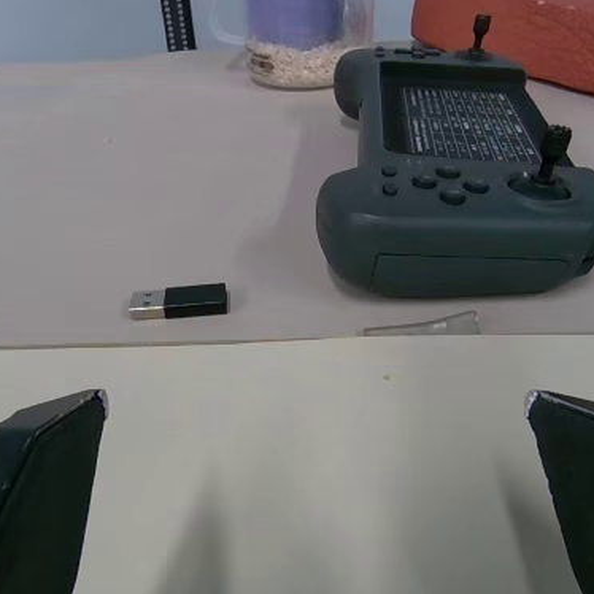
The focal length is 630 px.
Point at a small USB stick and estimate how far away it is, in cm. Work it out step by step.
Position in the image: (178, 300)
Edges: (127, 306), (228, 298)
Apparent size = √((228 - 127)² + (306 - 298)²) = 101 px
Physical size ≈ 3.5 cm
Depth = focal length × physical size / apparent size = 630 × 3.5 / 101 = 21.8 cm
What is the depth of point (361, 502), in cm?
14.5
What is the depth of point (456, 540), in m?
0.135
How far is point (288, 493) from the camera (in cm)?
14.9
